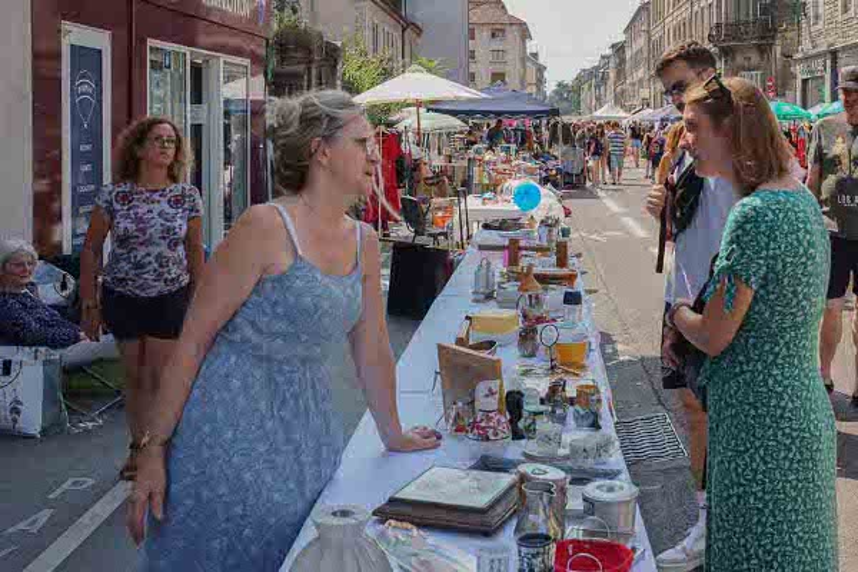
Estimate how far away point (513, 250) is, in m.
8.273
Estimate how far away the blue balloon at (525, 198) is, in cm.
1220.3
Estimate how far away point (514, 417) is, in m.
3.893
